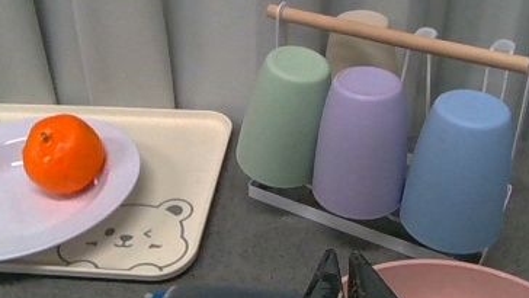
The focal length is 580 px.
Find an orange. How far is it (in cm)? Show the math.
Location: (64, 150)
Opposite edges: (29, 131), (96, 176)
Size in the image = √((96 − 29)² + (176 − 131)²) = 81 px
Real size ≈ 7.6 cm
Distance from the camera = focal length × real size ÷ size in the image = 580 × 7.6 ÷ 81 = 54.4 cm
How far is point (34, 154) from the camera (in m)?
0.539
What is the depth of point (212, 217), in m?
0.552
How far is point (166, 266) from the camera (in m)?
0.493
